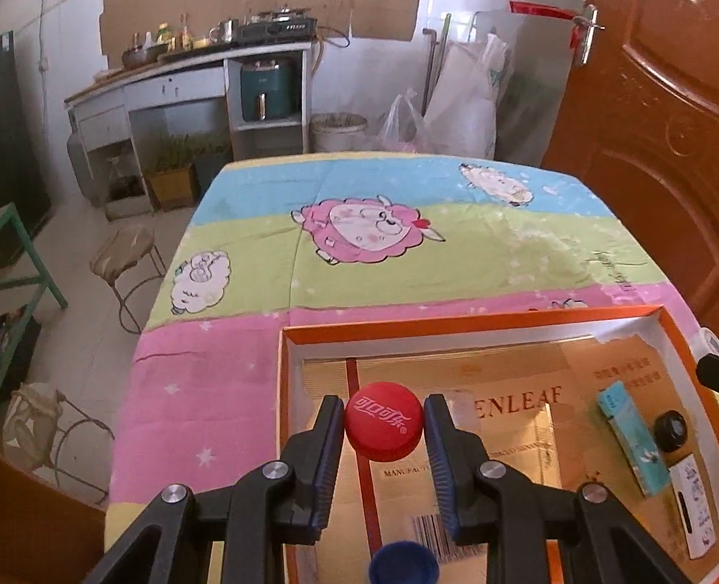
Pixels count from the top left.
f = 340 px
The blue cap at 403,571 has a depth from the camera of 10.7 cm.
The estimated depth of the teal carton at 634,437 from the camera is 14.4 cm.
The distance between the lens and the red bottle cap at 383,424 is 11.2 cm.
